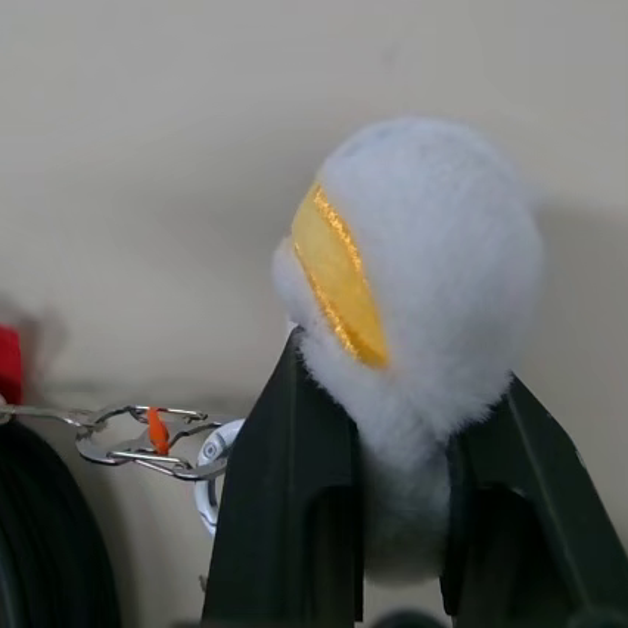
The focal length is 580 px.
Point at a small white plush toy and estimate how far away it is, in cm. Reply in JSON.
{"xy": [407, 267], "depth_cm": 6.5}
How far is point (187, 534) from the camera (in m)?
0.13
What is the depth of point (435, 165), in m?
0.07
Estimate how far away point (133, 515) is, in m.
0.14
